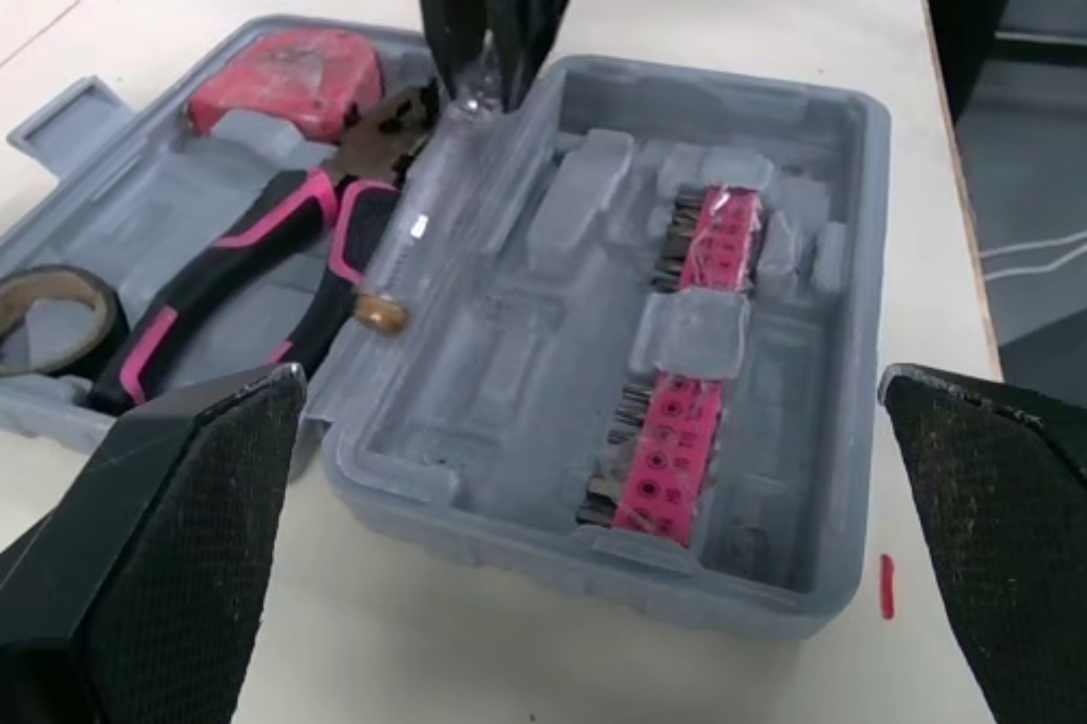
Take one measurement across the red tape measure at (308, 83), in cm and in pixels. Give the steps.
Actual span ≈ 6.3 cm
Edge pixels: (210, 77), (383, 89)
Span in pixels = √((383 - 210)² + (89 - 77)²) = 173 px
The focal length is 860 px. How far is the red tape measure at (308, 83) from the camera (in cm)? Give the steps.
Distance from the camera = focal length · actual span / span in pixels = 860 · 6.3 / 173 = 31.3 cm
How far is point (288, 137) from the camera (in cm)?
29.1
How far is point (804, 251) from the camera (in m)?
0.251
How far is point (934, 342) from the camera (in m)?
0.238
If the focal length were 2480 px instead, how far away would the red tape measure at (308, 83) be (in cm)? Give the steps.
Distance from the camera = focal length · actual span / span in pixels = 2480 · 6.3 / 173 = 90.3 cm
